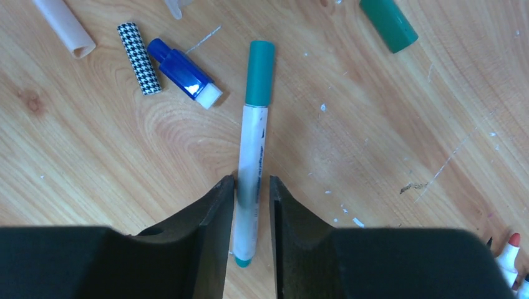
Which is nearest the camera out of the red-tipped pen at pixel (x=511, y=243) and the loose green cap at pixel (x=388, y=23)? loose green cap
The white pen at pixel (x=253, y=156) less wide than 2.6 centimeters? yes
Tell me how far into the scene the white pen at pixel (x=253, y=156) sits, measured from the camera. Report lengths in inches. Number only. 5.5
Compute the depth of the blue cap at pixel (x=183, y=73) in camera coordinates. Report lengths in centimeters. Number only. 13.0
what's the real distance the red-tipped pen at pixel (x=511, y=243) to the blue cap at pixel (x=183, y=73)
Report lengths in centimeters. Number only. 19.7
